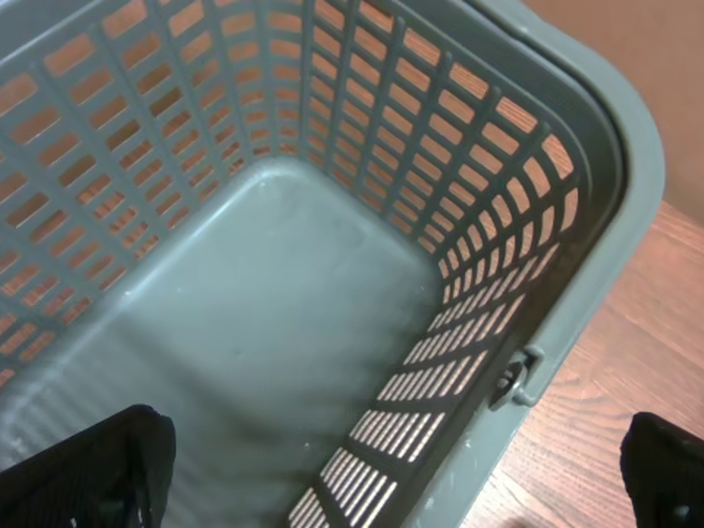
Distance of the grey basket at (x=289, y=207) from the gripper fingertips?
39.2 cm

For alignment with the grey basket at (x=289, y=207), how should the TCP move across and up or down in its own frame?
10.1 cm to the left and 8.2 cm down

